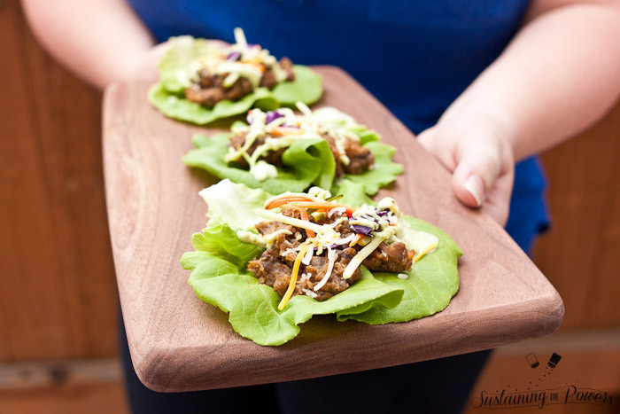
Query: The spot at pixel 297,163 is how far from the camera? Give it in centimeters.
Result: approximately 61.9 cm
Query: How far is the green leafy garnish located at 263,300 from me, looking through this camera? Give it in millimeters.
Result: approximately 484 mm
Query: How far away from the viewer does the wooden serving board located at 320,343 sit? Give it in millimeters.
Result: approximately 467 mm
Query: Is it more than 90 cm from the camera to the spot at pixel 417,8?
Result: no
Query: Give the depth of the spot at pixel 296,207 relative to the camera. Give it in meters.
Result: approximately 0.513 m
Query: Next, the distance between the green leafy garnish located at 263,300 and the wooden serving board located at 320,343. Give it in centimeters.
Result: approximately 3.9 cm
